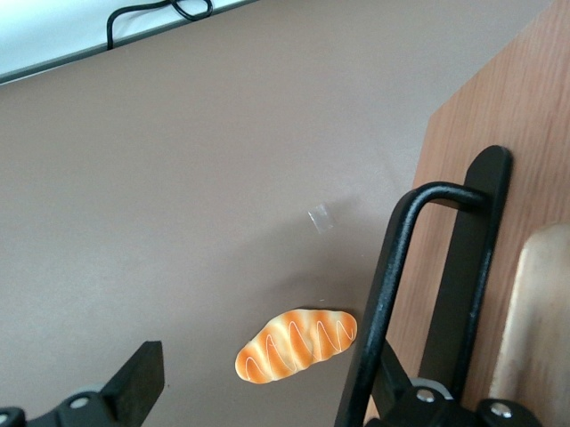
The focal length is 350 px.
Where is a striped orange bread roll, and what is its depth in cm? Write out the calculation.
Position in the image: (295, 345)
Opposite edges: (235, 367), (352, 316)
Apparent size = √((352 - 235)² + (367 - 316)²) = 128 px
Actual size ≈ 13.7 cm
Distance from the camera = focal length · actual size / apparent size = 350 · 13.7 / 128 = 37.5 cm
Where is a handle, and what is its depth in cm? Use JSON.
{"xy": [396, 285], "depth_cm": 12.9}
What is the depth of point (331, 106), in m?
0.42
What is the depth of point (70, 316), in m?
0.39
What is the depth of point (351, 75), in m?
0.42
